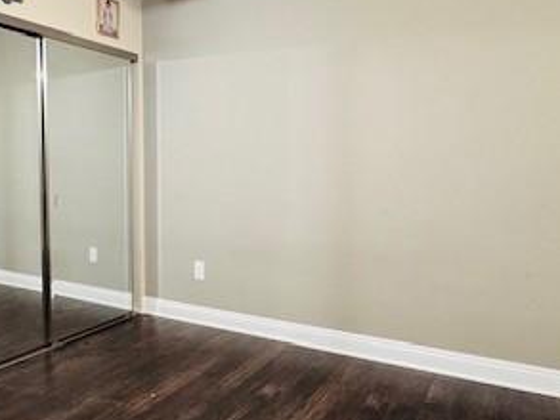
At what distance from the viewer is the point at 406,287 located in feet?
10.1

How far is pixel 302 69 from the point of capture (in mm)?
3237

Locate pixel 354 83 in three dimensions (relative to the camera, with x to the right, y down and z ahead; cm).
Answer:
(42, -77, 311)

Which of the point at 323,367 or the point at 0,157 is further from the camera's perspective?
the point at 0,157

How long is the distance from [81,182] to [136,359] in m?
1.44

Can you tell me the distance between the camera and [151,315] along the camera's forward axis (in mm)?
3860

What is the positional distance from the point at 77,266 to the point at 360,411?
2410mm

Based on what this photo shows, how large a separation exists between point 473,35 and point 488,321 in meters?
1.53

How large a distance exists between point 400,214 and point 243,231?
3.48 ft

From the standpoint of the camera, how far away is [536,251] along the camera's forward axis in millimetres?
2787

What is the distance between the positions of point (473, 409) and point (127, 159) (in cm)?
276

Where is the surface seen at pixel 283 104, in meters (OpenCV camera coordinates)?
(0.00, -0.70, 3.31)

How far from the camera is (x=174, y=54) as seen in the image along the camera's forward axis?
3634 mm

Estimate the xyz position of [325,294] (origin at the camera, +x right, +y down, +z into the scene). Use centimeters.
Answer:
(26, 53, 330)

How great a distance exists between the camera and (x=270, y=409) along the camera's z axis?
2.51m

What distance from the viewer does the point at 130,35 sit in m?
3.64

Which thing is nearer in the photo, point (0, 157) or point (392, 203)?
point (392, 203)

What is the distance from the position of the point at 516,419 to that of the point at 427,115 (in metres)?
1.58

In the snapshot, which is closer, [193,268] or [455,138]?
[455,138]

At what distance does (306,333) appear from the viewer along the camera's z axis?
3.37 m

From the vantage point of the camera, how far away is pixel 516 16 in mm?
2731
